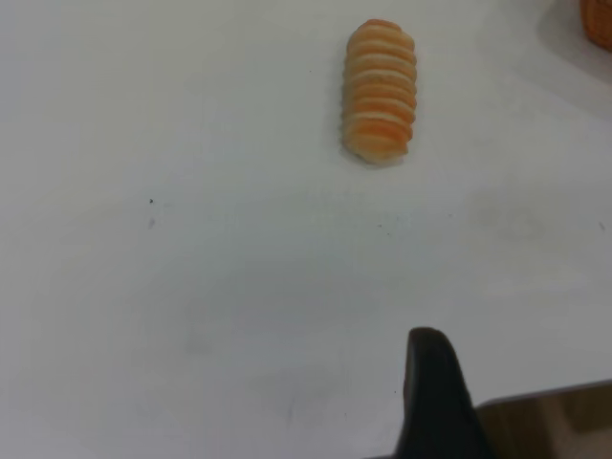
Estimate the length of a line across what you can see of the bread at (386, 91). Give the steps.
True size ≈ 6.3 cm
Edges: (343, 89), (415, 93)
Size in the image = sqrt((415 - 343)^2 + (93 - 89)^2) = 72 px
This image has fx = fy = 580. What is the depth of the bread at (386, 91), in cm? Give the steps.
Distance = focal length * true size / size in the image = 580 * 6.3 / 72 = 50.8 cm
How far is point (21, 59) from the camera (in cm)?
56.9
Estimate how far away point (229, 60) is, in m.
0.569
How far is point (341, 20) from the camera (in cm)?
59.3
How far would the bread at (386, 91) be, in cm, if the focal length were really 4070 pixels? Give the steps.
Distance = focal length * true size / size in the image = 4070 * 6.3 / 72 = 356.1 cm
